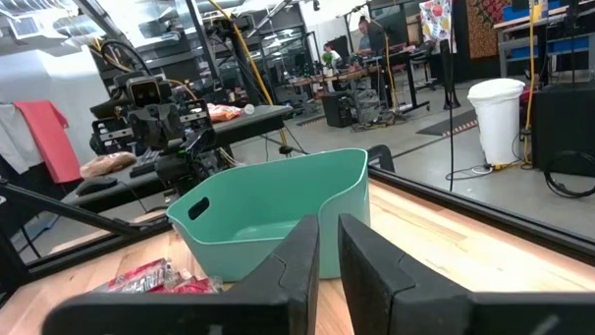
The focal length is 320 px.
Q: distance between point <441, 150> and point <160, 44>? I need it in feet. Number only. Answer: 13.8
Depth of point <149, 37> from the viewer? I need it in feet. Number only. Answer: 15.5
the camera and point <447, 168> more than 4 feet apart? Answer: Yep
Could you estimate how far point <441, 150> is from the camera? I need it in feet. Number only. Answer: 9.9
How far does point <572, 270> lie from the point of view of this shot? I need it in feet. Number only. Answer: 1.0
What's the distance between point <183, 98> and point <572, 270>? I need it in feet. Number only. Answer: 2.1
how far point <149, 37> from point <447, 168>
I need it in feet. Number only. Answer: 14.7
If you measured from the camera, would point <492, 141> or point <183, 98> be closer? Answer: point <183, 98>
